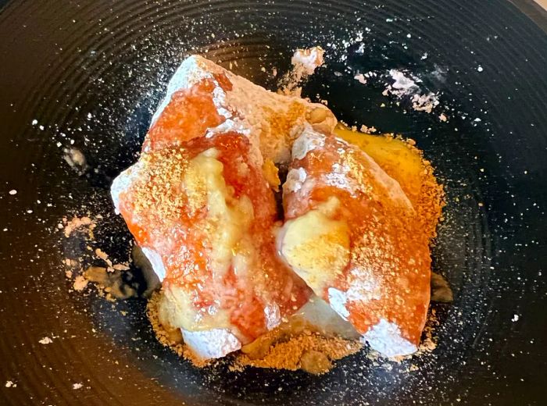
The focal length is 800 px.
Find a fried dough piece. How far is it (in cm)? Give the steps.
Location: (356, 240)
Opposite edges: (303, 133), (411, 351)
Size in pixels = √((411 - 303)² + (351 - 133)²) = 243 px
Real size ≈ 8.0 cm
Distance from the camera = focal length × real size / size in pixels = 800 × 8.0 / 243 = 26.3 cm
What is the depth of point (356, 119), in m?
0.312
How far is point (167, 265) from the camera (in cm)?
26.3
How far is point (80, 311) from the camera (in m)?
0.282
